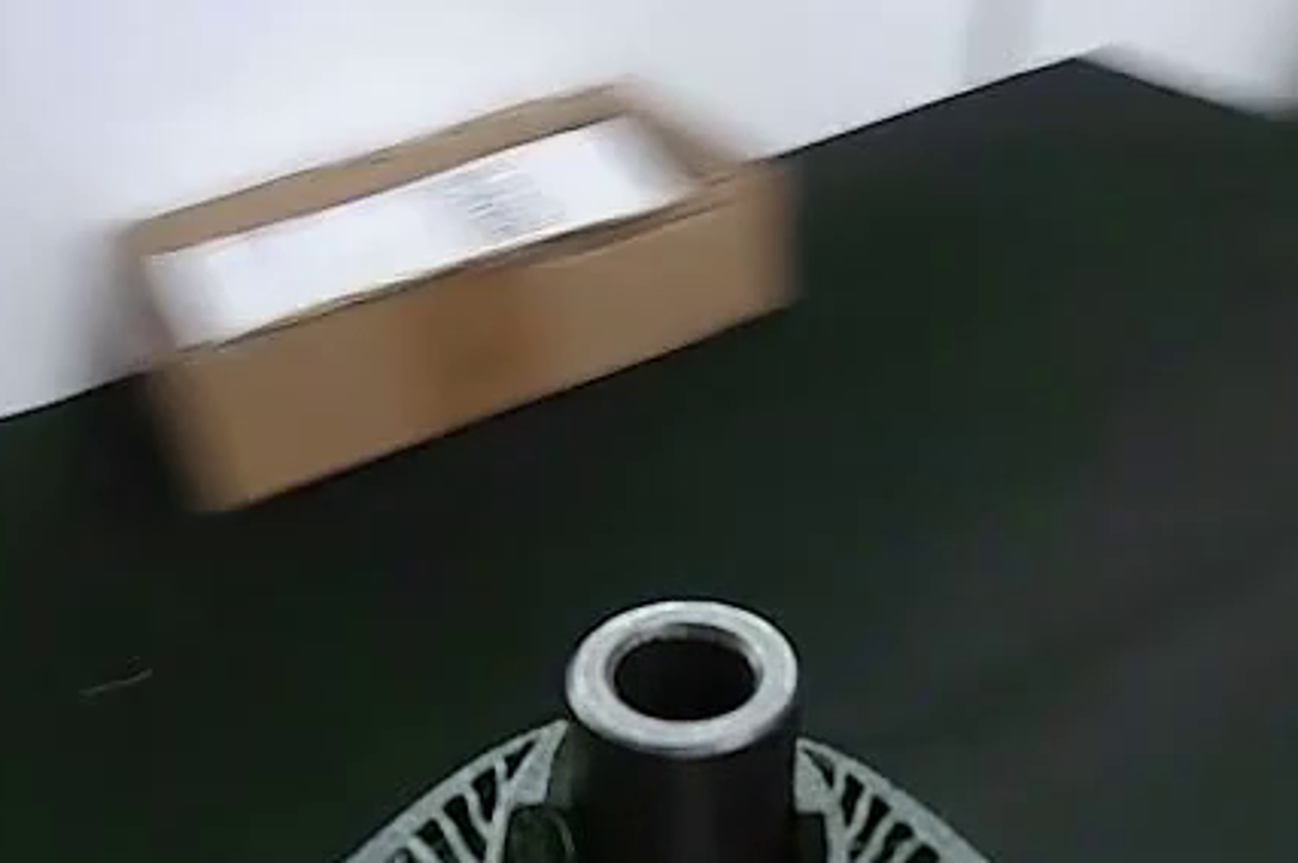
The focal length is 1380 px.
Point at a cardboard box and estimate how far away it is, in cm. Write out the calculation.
Pixel: (366, 375)
Edges: (150, 376), (775, 168)
Size in the image = sqrt((775 - 150)^2 + (376 - 168)^2) = 659 px
Actual size: about 20.4 cm
Depth = focal length * actual size / size in the image = 1380 * 20.4 / 659 = 42.7 cm
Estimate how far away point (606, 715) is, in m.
0.112
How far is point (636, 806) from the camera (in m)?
0.113
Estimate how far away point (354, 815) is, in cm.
30.1
